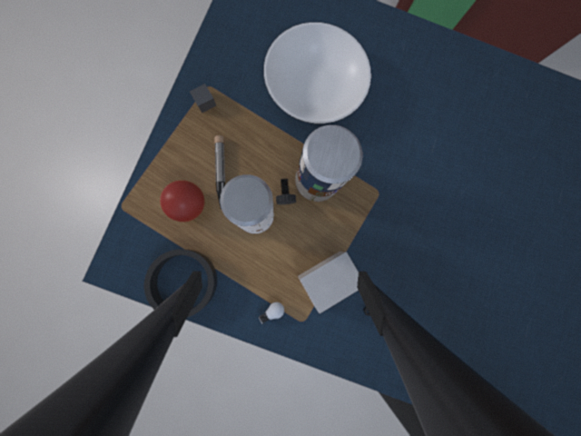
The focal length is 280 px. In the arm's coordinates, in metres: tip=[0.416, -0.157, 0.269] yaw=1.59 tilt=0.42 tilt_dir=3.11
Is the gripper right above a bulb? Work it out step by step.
Bulb: at (272, 312)
Going straight down, the gripper lands at: (277, 262)
Offset right in the picture: about -0.005 m
Offset up in the picture: about -0.067 m
Picture right, in the arm's axes = (cos(yaw), sin(yaw)) = (cos(1.59), sin(1.59)) = (-0.019, 1.000)
Picture up, in the arm's axes = (-sin(yaw), cos(yaw)) = (-1.000, -0.019)
Move = offset right * picture right + offset up * picture up = -0.005 * (-0.019, 1.000) + (-0.067) * (-1.000, -0.019) = (0.067, -0.004) m
Goal = tip + move = (0.416, -0.157) + (0.067, -0.004) = (0.483, -0.161) m
Length of the move = sqrt(0.067^2 + (-0.004)^2) = 0.067 m
Lined up (within 0.02 m)? 0.067 >= 0.02, so no
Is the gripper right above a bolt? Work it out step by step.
Bolt: at (285, 192)
Going straight down, the gripper lands at: (277, 262)
Offset right in the picture: about 0.011 m
Offset up in the picture: about 0.100 m
Picture right, in the arm's axes = (cos(yaw), sin(yaw)) = (cos(1.59), sin(1.59)) = (-0.019, 1.000)
Picture up, in the arm's axes = (-sin(yaw), cos(yaw)) = (-1.000, -0.019)
Move = offset right * picture right + offset up * picture up = 0.011 * (-0.019, 1.000) + 0.100 * (-1.000, -0.019) = (-0.100, 0.009) m
Goal = tip + move = (0.416, -0.157) + (-0.100, 0.009) = (0.316, -0.148) m
Length of the move = sqrt((-0.100)^2 + 0.009^2) = 0.100 m
Lined up (within 0.02 m)? 0.100 >= 0.02, so no
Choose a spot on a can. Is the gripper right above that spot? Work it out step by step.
Can: at (248, 203)
Going straight down, the gripper lands at: (277, 262)
Offset right in the picture: about -0.030 m
Offset up in the picture: about 0.064 m
Picture right, in the arm's axes = (cos(yaw), sin(yaw)) = (cos(1.59), sin(1.59)) = (-0.019, 1.000)
Picture up, in the arm's axes = (-sin(yaw), cos(yaw)) = (-1.000, -0.019)
Move = offset right * picture right + offset up * picture up = -0.030 * (-0.019, 1.000) + 0.064 * (-1.000, -0.019) = (-0.063, -0.031) m
Goal = tip + move = (0.416, -0.157) + (-0.063, -0.031) = (0.353, -0.188) m
Length of the move = sqrt((-0.063)^2 + (-0.031)^2) = 0.070 m
Lined up (within 0.02 m)? 0.070 >= 0.02, so no
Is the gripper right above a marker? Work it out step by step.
Marker: at (220, 165)
Going straight down, the gripper lands at: (277, 262)
Offset right in the picture: about -0.083 m
Offset up in the picture: about 0.139 m
Picture right, in the arm's axes = (cos(yaw), sin(yaw)) = (cos(1.59), sin(1.59)) = (-0.019, 1.000)
Picture up, in the arm's axes = (-sin(yaw), cos(yaw)) = (-1.000, -0.019)
Move = offset right * picture right + offset up * picture up = -0.083 * (-0.019, 1.000) + 0.139 * (-1.000, -0.019) = (-0.137, -0.086) m
Goal = tip + move = (0.416, -0.157) + (-0.137, -0.086) = (0.279, -0.243) m
Length of the move = sqrt((-0.137)^2 + (-0.086)^2) = 0.162 m
Lined up (within 0.02 m)? 0.162 >= 0.02, so no
